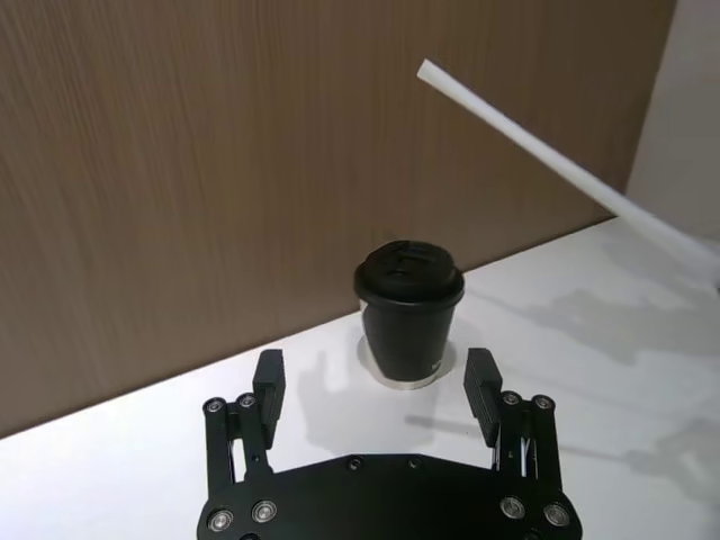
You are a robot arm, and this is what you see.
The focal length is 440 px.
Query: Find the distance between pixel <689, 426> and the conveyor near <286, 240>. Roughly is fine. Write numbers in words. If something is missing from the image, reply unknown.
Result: unknown
Query: Compute the depth of the cup in camera coordinates. Roughly is fine. Write numbers in words. If something is missing from the image, reply unknown.
Result: Three hundred thirty-one millimetres.
Query: depth from camera for pixel <604, 93>
Roughly is fine. Write numbers in words.
Result: Five hundred seventy millimetres.
Query: Please tell me the depth of pixel <546, 106> as seen from the camera. Roughly is fine. Write numbers in words.
Result: Five hundred eighteen millimetres.
